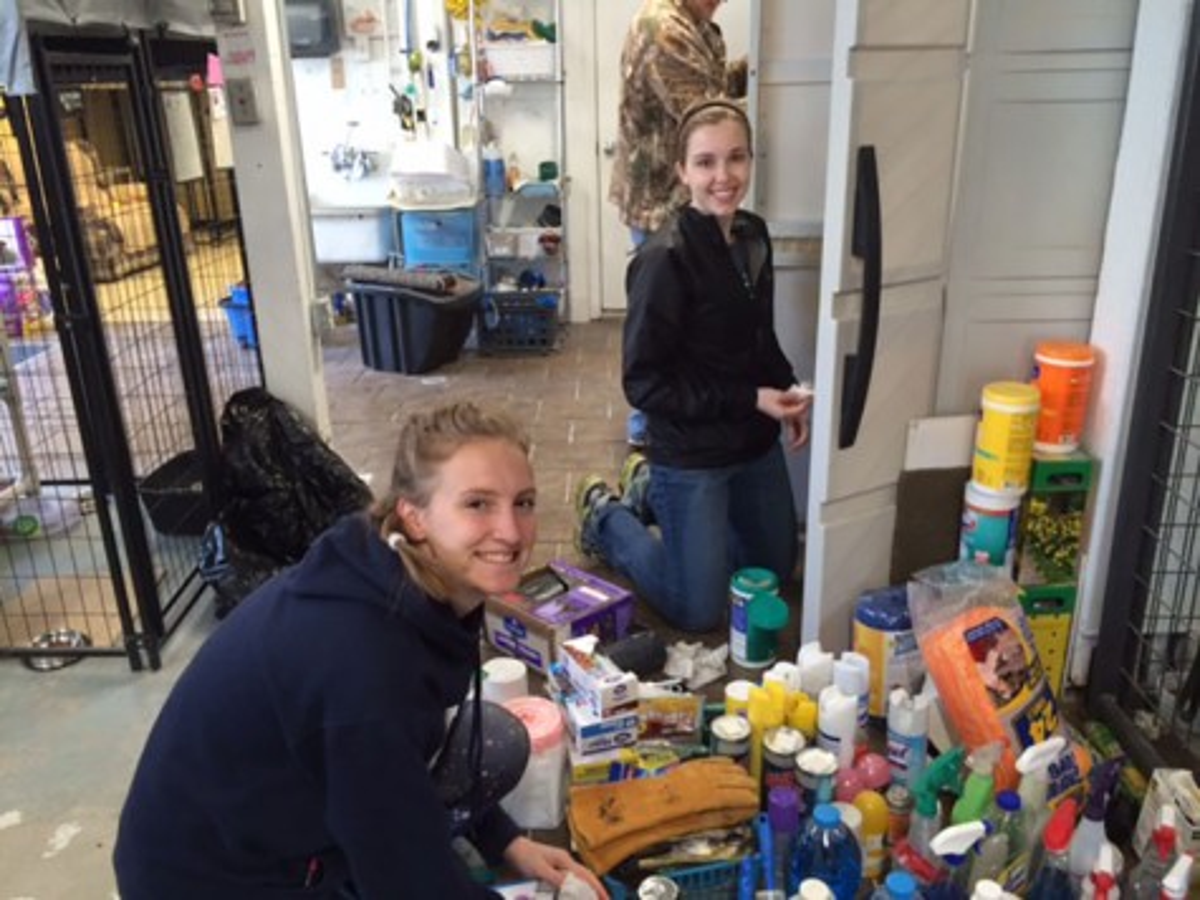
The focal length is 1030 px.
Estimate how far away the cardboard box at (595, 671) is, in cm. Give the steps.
Opposite edges: (563, 642), (628, 707)
True span ≈ 16.5 cm
Span in pixels = √((628 − 563)² + (707 − 642)²) = 92 px
Depth = focal length × true span ÷ span in pixels = 1030 × 16.5 ÷ 92 = 184.7 cm
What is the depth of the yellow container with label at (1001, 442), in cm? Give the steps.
Opposite edges: (1012, 380), (997, 489)
True span ≈ 21.8 cm
Span in pixels = √((1012 − 997)² + (489 − 380)²) = 110 px
Depth = focal length × true span ÷ span in pixels = 1030 × 21.8 ÷ 110 = 204.1 cm
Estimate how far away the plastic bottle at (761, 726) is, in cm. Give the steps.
Opposite edges: (761, 685), (761, 785)
True span ≈ 17.8 cm
Span in pixels = 785 − 685 = 100 px
Depth = focal length × true span ÷ span in pixels = 1030 × 17.8 ÷ 100 = 183.3 cm
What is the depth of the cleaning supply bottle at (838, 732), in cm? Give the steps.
Opposite edges: (839, 690), (839, 768)
True span ≈ 13.7 cm
Span in pixels = 768 − 690 = 78 px
Depth = focal length × true span ÷ span in pixels = 1030 × 13.7 ÷ 78 = 180.9 cm
